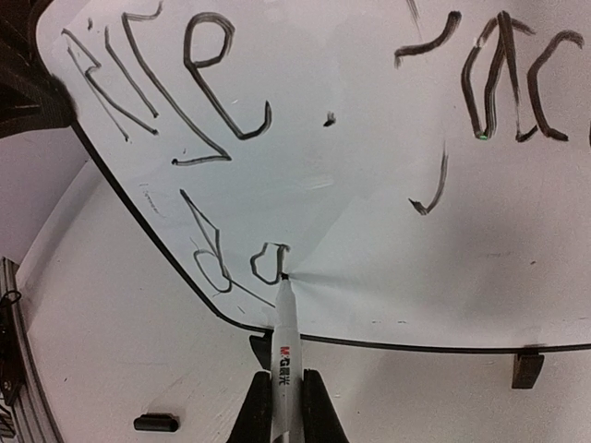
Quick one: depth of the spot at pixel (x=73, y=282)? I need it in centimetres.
Looks like 34.4 centimetres.
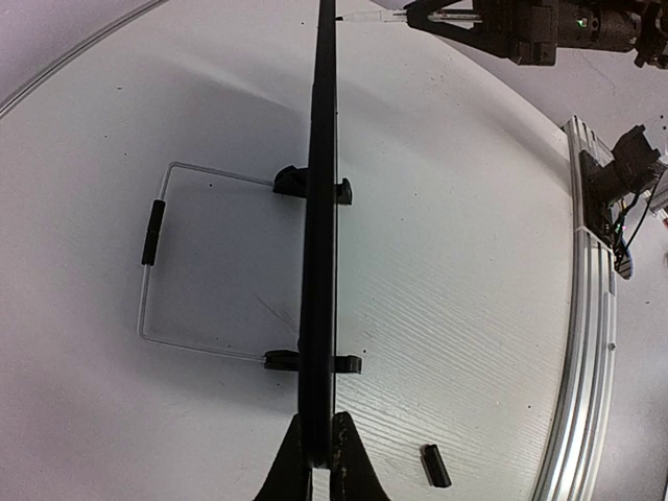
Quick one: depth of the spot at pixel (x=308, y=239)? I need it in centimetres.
Looks like 6.9 centimetres.
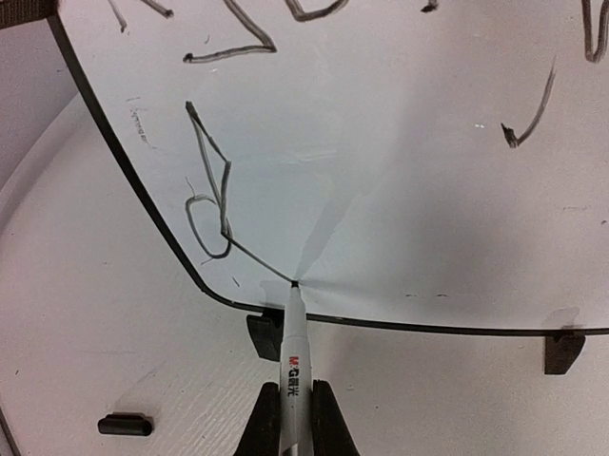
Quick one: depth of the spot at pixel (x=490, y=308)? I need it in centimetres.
Looks like 12.0 centimetres.
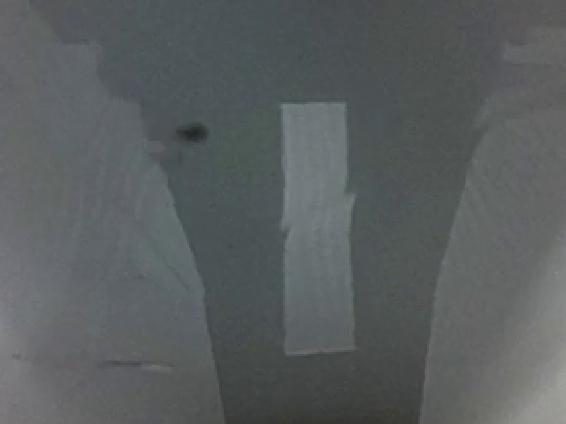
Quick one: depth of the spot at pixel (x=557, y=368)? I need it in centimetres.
Looks like 8.5 centimetres.
